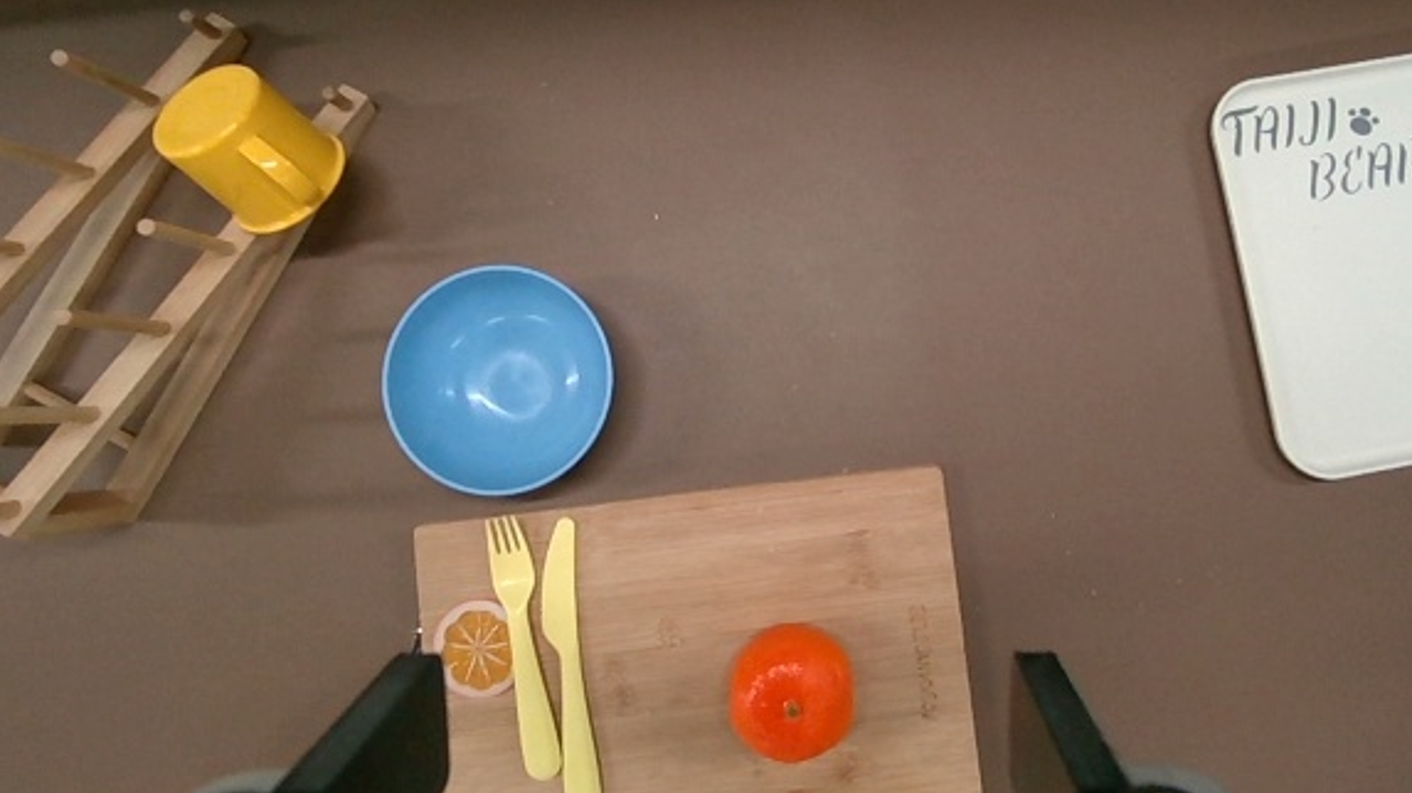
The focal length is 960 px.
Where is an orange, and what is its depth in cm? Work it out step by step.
Position in the image: (789, 693)
Edge pixels: (791, 624), (791, 762)
Size in pixels = 762 − 624 = 138 px
True size ≈ 7.3 cm
Distance = focal length × true size ÷ size in pixels = 960 × 7.3 ÷ 138 = 50.8 cm
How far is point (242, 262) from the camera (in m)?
0.568
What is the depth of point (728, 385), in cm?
61.4
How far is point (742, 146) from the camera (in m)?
0.630
